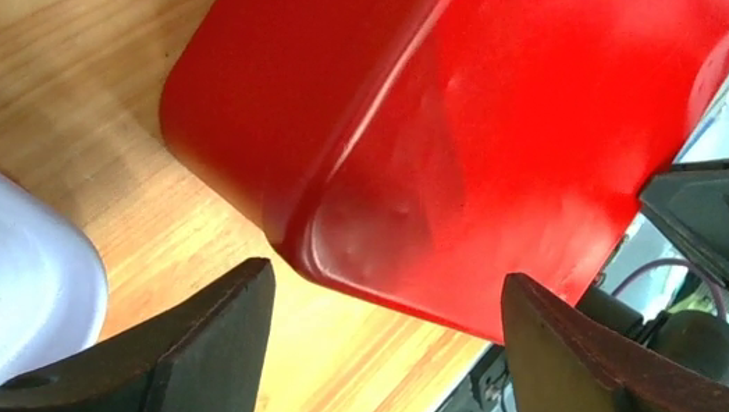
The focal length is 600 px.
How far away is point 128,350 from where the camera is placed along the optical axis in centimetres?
8.8

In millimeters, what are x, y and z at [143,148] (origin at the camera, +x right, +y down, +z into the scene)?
(-57, -15, 157)

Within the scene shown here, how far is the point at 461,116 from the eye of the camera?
13.5cm

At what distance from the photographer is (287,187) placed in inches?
4.73

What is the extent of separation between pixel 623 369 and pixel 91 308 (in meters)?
0.126

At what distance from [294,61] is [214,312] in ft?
0.183

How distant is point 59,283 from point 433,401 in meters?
0.308

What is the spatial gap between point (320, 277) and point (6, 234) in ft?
0.240

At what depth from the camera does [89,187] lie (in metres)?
0.152

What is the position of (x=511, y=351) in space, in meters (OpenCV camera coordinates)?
(0.032, 0.032, 0.130)

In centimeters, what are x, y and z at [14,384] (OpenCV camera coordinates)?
(-4.1, 2.1, 7.1)

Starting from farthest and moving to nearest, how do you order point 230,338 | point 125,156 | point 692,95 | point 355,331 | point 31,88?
1. point 355,331
2. point 692,95
3. point 125,156
4. point 31,88
5. point 230,338

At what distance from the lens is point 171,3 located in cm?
14.2

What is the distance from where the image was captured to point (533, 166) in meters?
0.169

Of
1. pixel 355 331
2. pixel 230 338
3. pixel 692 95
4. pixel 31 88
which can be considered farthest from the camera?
pixel 355 331

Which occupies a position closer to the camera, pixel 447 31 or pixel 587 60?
pixel 447 31

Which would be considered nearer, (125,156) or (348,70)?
(348,70)

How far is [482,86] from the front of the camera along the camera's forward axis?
13.5cm

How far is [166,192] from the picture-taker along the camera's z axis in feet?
0.554

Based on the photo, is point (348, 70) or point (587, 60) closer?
point (348, 70)

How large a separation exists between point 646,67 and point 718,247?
0.097m

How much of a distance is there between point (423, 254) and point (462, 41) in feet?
0.181

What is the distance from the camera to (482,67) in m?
0.132
